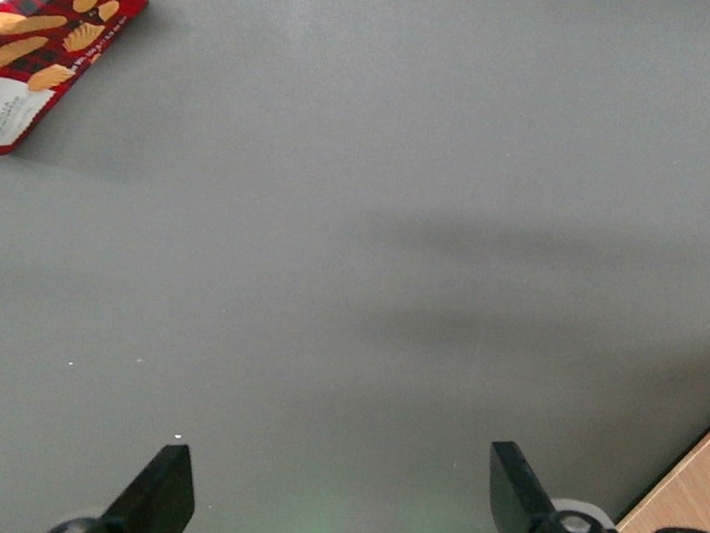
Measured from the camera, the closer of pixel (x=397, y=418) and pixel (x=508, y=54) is pixel (x=508, y=54).
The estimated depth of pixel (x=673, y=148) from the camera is 0.474 metres.
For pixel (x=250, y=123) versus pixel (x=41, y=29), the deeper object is pixel (x=250, y=123).
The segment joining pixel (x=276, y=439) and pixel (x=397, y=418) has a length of 0.149 metres.
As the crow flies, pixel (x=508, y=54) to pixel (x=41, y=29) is 0.383 metres.
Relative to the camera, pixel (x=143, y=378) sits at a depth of 0.600 metres.
